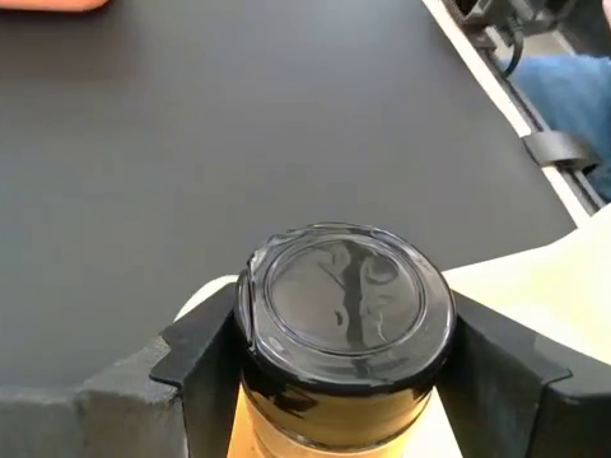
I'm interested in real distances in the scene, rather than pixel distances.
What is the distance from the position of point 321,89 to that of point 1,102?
0.191m

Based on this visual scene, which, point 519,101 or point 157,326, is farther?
point 519,101

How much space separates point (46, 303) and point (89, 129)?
0.103 m

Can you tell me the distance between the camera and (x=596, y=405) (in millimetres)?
49

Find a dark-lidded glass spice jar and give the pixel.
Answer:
[344, 312]

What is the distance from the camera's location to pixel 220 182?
0.736 feet

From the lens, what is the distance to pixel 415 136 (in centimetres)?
27.6

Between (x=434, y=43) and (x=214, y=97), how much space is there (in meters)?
0.194

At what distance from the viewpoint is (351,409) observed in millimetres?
79

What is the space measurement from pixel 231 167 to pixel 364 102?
4.34 inches

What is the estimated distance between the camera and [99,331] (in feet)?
0.560

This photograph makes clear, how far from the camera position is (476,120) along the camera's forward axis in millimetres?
298

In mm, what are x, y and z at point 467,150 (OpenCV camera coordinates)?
(108, -52, 279)

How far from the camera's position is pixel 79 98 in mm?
235

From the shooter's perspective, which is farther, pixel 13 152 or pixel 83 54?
pixel 83 54

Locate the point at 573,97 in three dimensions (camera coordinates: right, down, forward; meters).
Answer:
(0.415, -0.204, 0.652)

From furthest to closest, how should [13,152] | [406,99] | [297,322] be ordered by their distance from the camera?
1. [406,99]
2. [13,152]
3. [297,322]

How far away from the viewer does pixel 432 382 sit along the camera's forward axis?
8.0 cm
